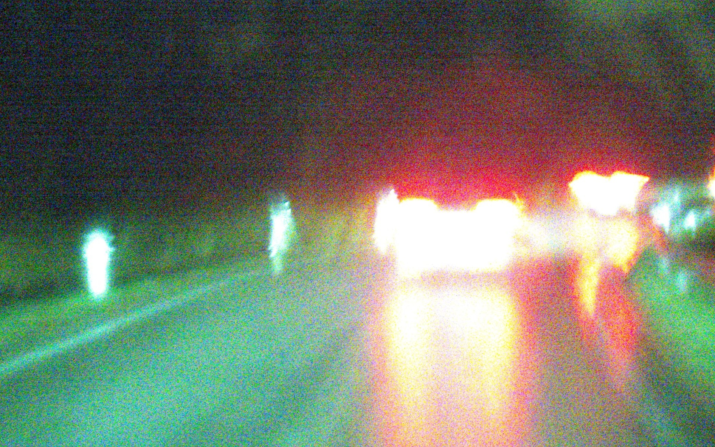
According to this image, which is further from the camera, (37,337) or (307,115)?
(307,115)

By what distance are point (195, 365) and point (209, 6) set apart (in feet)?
64.7

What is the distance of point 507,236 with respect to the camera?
1838cm

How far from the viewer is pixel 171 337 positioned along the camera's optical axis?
12332 millimetres

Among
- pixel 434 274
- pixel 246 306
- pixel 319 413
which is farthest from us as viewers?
pixel 434 274

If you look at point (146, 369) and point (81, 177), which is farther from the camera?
point (81, 177)

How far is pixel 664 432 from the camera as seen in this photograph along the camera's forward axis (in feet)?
26.1

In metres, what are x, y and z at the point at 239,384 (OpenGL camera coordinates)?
(-0.87, -1.17, -9.51)

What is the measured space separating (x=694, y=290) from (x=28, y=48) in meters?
13.9

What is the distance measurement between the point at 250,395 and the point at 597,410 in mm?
2405

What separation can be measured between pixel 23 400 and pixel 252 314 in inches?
212

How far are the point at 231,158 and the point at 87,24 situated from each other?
369 inches

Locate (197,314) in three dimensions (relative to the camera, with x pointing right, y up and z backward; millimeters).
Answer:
(-1705, -961, -13767)

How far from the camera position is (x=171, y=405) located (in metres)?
8.67

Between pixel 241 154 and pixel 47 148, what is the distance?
35.1 ft

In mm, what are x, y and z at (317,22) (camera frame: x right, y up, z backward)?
(-1254, 6318, -40897)

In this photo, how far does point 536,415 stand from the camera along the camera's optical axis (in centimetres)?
860

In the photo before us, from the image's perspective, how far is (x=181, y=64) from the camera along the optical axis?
2998cm

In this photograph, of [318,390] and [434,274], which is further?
[434,274]

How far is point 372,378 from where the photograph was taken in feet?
32.8

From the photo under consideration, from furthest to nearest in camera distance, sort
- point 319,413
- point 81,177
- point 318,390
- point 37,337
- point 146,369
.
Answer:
1. point 81,177
2. point 37,337
3. point 146,369
4. point 318,390
5. point 319,413

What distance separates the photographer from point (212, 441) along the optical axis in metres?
7.49

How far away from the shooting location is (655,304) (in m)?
15.4
